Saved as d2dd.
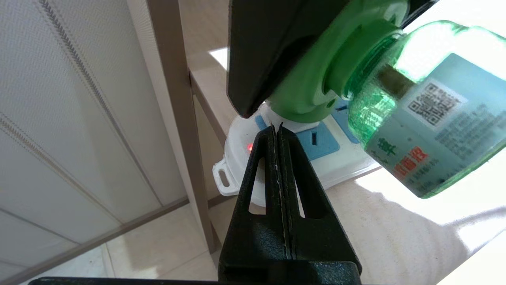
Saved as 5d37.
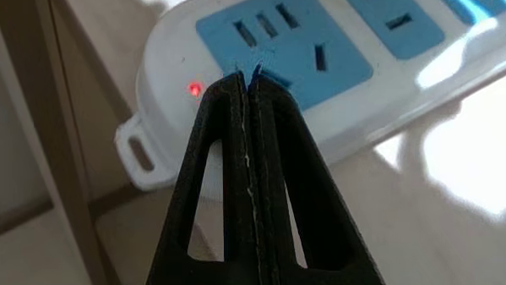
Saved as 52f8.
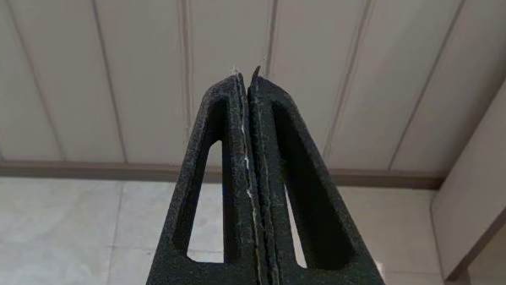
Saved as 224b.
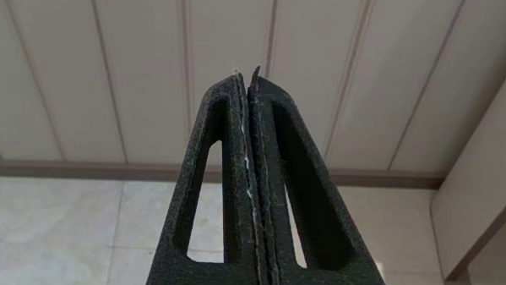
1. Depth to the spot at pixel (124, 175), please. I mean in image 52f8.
107.6 cm
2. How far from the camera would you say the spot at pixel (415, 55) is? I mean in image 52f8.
80.4 cm
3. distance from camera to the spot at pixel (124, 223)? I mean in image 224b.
103.1 cm
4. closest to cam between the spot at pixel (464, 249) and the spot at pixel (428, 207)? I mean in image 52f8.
The spot at pixel (464, 249)
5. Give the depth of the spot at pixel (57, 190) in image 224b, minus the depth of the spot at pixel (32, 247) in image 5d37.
17.9 cm
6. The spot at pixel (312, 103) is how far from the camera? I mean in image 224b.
91.4 cm
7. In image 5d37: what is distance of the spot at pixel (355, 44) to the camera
17.6 cm
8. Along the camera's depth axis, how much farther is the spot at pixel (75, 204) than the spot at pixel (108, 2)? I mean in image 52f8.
34.0 cm
